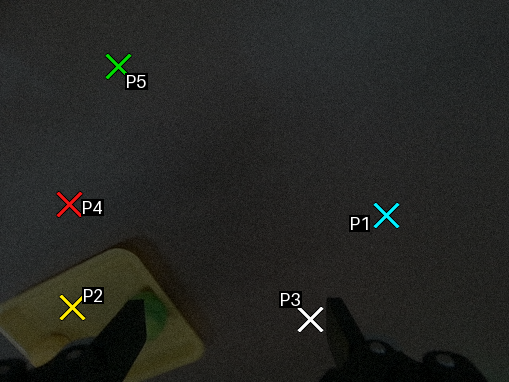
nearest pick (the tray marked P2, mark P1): Mark P1
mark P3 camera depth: 22.2 inches
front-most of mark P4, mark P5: Mark P5
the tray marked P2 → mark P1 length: 23.6 inches
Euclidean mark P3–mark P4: 18.3 inches
